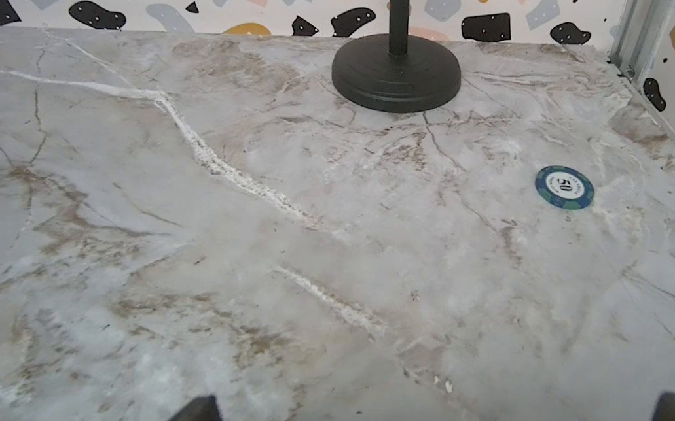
Input: Which one is less deep in the scene, the point at <346, 289> or the point at <60, 193>?
Output: the point at <346, 289>
Input: So which is further, the point at <670, 107> or the point at <509, 174>?
Output: the point at <670, 107>
Input: What's the as-the-crow-flies distance from the point at <364, 229> to the point at <509, 174> in m? No need to be exact.
Output: 0.11 metres
Input: depth check: the point at <252, 365> vs the point at <4, 71>, which is farther
Output: the point at <4, 71>
Input: how far away is the point at <364, 229> from the camera in this shot
[m] No need to be exact.
Output: 0.27 metres
Input: Please estimate how far the point at <670, 107> lies from the point at <346, 289>. [m] No need to be exact.
Output: 0.41 metres
Input: Roughly how far is the point at <60, 193> from the point at <252, 365> in the actual scene in m? No need to be exact.
Output: 0.17 metres
